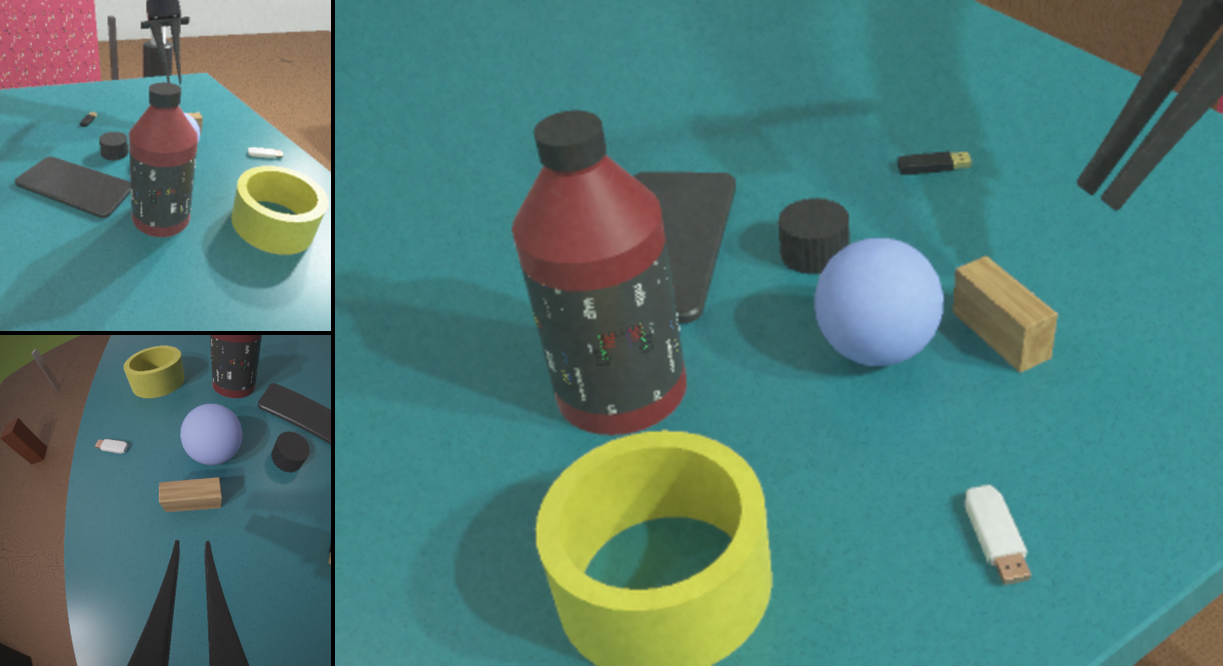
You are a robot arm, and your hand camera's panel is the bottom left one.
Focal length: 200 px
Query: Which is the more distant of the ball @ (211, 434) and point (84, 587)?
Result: Point (84, 587)
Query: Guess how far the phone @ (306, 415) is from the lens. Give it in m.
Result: Roughly 0.214 m
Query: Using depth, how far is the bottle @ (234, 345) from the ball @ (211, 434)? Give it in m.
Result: Roughly 0.128 m
